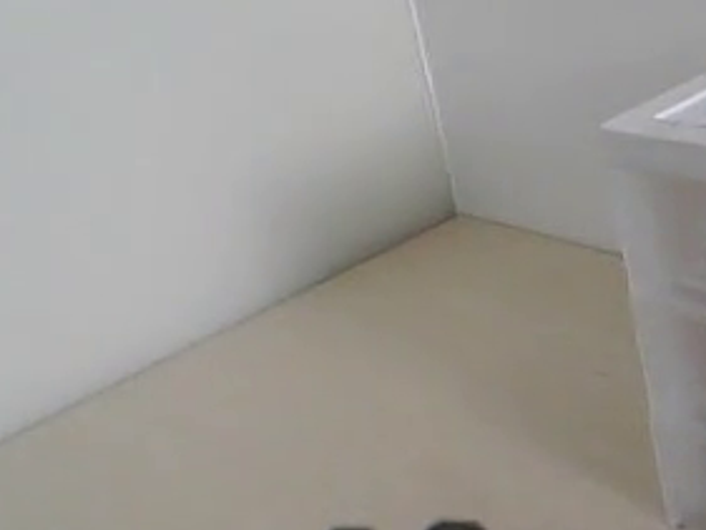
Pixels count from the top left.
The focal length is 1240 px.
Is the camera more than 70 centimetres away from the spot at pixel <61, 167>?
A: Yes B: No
A
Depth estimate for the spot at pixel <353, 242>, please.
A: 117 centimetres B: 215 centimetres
A
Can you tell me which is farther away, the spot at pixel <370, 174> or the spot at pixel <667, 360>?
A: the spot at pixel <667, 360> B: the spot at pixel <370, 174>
B
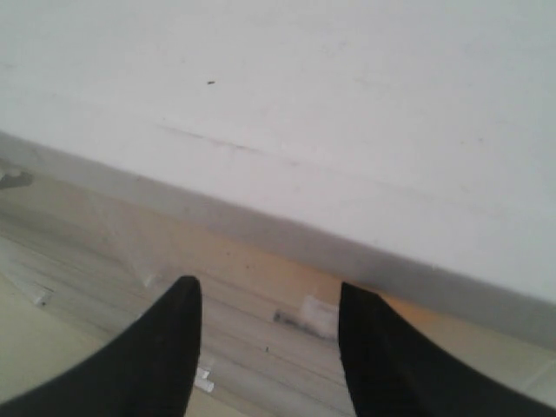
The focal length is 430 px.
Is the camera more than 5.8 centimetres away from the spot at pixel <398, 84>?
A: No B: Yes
B
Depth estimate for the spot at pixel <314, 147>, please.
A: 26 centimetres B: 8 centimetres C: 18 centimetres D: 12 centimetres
D
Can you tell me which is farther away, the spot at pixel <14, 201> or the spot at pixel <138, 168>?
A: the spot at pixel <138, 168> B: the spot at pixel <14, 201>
B
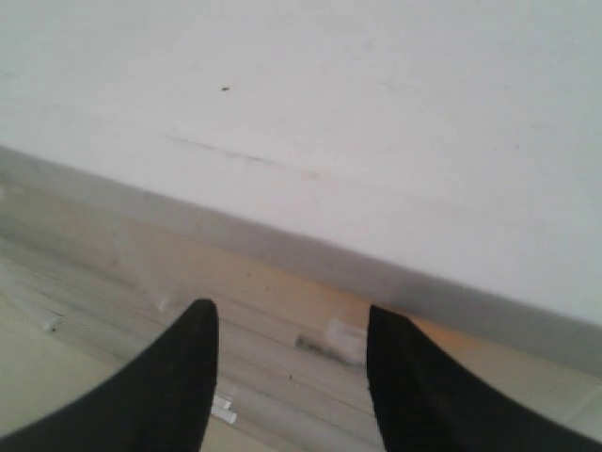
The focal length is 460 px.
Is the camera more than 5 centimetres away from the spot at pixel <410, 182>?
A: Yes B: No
A
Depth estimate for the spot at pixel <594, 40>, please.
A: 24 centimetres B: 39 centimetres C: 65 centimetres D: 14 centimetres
D
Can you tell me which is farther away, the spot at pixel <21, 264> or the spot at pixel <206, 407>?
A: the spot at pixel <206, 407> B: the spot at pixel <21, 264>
B
